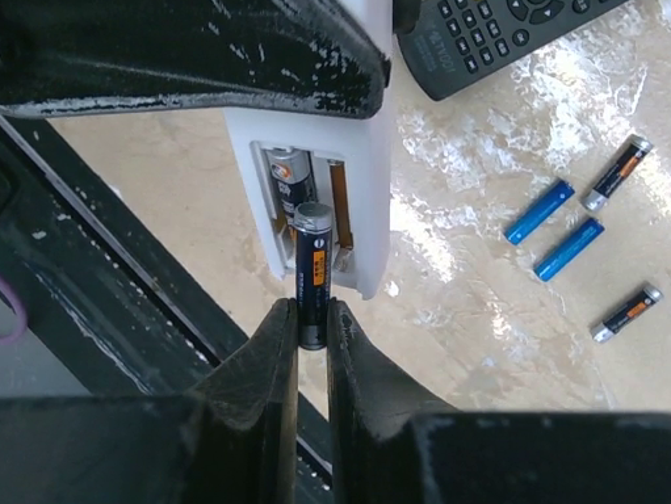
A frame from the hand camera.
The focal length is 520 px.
Let me know the depth of point (150, 143). Answer in centimeters.
33.5

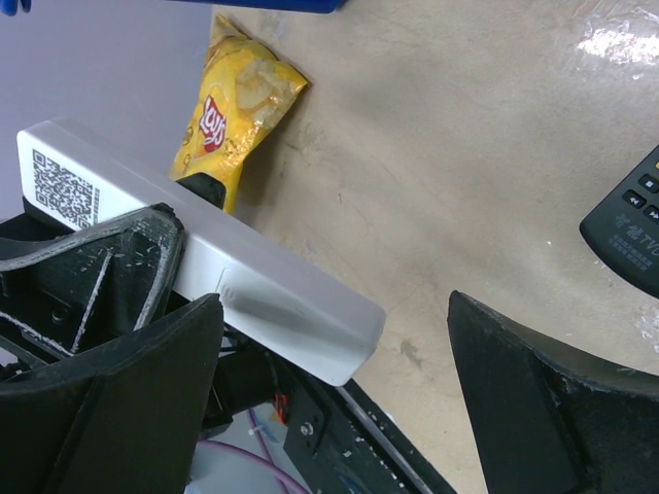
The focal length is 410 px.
Let me know the depth of point (245, 201). Answer in centimeters.
46.3

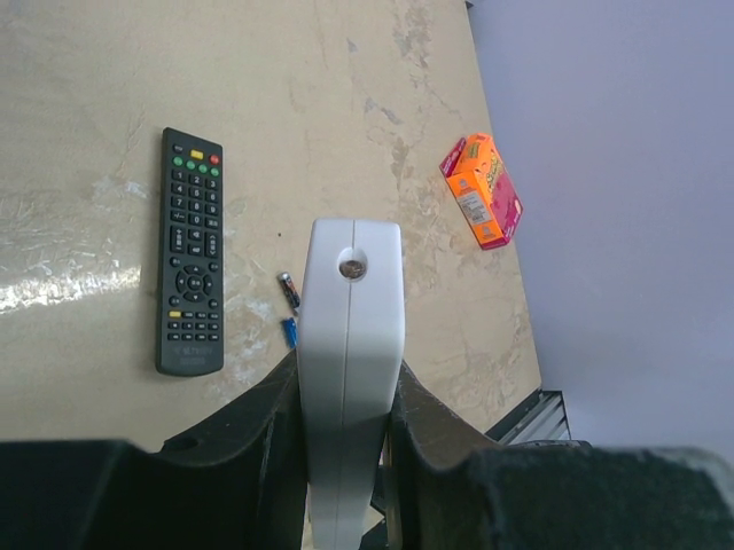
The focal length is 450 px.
Let me know the depth of point (473, 202). Answer in centimeters.
64.2

